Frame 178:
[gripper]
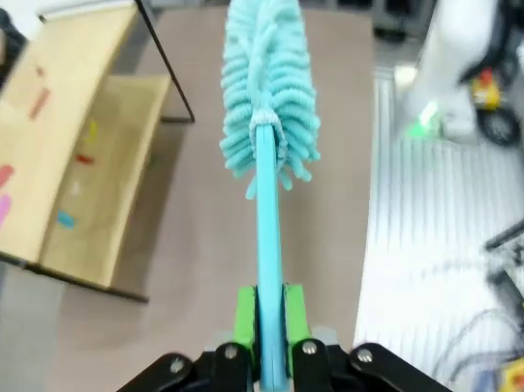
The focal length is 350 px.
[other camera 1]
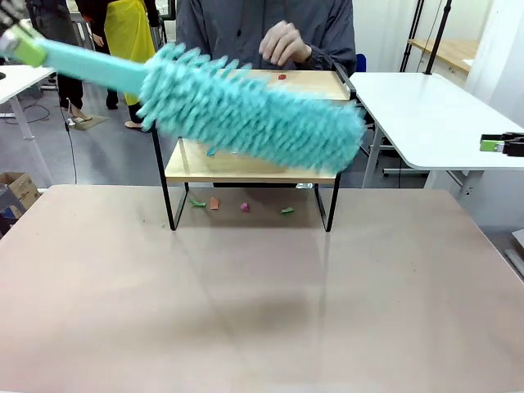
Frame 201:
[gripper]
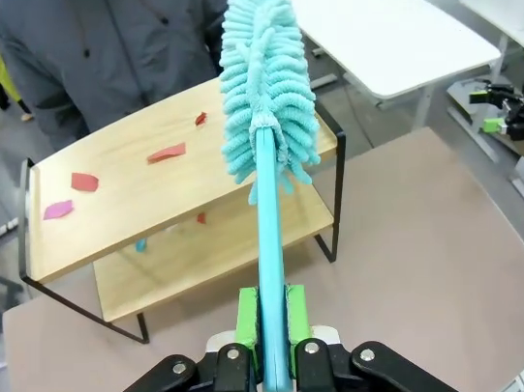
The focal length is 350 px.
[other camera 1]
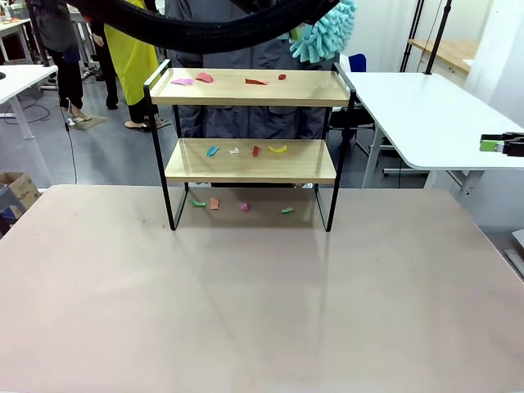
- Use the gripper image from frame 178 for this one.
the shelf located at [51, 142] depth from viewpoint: 14.9 in
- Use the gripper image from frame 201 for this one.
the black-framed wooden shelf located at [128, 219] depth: 14.7 in
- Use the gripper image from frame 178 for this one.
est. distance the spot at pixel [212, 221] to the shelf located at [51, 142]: 14.6 in
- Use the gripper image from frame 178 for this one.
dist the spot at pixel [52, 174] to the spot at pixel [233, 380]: 14.6 in
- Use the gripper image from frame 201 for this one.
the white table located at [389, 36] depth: 42.1 in
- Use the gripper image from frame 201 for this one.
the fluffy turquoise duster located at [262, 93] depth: 7.4 in
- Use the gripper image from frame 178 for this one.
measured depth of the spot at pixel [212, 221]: 27.2 in
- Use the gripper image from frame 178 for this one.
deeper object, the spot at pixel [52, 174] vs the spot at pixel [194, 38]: the spot at pixel [194, 38]
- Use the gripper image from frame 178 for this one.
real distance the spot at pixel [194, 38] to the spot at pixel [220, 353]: 36.4 in
